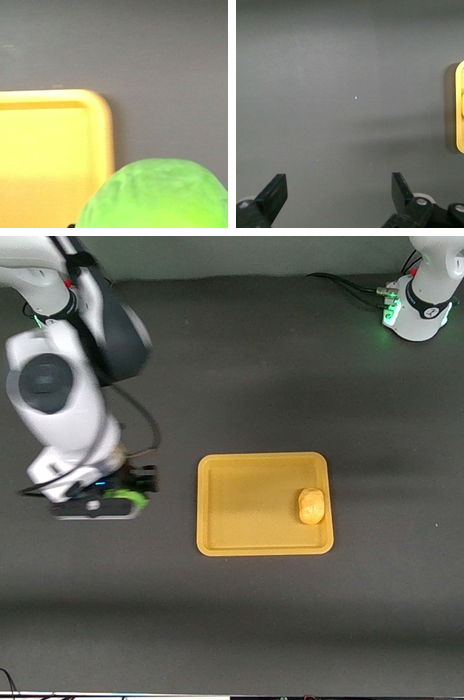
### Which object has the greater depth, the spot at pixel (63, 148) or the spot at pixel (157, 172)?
The spot at pixel (63, 148).

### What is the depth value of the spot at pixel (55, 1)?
46.2 cm.

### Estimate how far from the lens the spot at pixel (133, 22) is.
44.9 cm.

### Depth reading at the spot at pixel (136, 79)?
45.1 cm.

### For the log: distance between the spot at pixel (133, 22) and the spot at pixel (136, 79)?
7.5 cm.

